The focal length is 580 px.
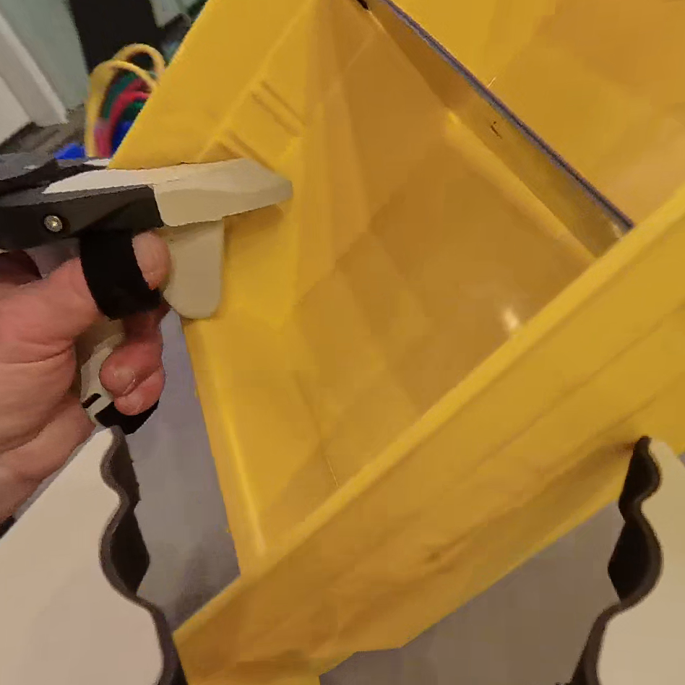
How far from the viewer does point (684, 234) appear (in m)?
0.094

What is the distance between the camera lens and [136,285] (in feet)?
0.825

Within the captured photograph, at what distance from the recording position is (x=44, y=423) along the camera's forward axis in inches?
10.84

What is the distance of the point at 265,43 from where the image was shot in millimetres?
253

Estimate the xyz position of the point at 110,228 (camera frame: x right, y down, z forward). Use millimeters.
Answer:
(-86, -37, 242)

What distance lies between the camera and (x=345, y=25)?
0.254 m

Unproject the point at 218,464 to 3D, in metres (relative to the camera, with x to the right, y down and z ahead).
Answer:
(-0.045, 0.048, 0.212)

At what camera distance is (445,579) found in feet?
0.481

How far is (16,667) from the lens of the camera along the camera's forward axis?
0.067 m

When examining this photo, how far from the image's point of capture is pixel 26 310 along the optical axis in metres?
0.248

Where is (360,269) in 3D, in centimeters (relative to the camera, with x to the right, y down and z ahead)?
(1.0, -2.7, 28.2)

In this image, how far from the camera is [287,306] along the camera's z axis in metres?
0.303
